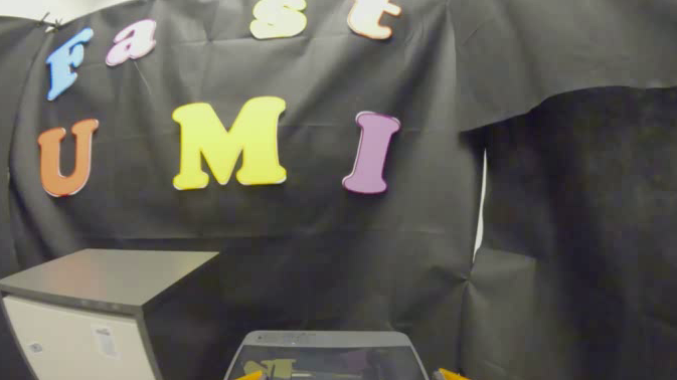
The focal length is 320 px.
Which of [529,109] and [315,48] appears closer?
[529,109]

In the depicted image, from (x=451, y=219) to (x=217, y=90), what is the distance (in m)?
0.85

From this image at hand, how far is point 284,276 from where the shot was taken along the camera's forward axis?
96.7 cm

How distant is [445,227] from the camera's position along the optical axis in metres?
0.94

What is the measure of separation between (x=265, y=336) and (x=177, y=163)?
2.126ft

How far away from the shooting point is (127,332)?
0.30 m

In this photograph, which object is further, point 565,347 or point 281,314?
point 281,314

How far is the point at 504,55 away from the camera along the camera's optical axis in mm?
725

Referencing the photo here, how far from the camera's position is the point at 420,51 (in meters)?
0.97

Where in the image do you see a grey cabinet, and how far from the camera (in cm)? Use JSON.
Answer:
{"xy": [92, 338], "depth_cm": 29.9}

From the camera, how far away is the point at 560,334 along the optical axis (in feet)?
1.80

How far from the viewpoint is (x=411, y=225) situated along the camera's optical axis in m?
0.97

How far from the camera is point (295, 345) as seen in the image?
0.59 metres

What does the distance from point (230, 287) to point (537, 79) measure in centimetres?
108.5

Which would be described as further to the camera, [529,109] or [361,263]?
[361,263]

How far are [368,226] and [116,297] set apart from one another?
30.32 inches

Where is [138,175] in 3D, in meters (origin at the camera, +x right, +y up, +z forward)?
(-0.647, 0.088, 0.911)

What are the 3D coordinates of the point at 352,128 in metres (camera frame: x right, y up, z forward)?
(0.040, 0.216, 0.963)
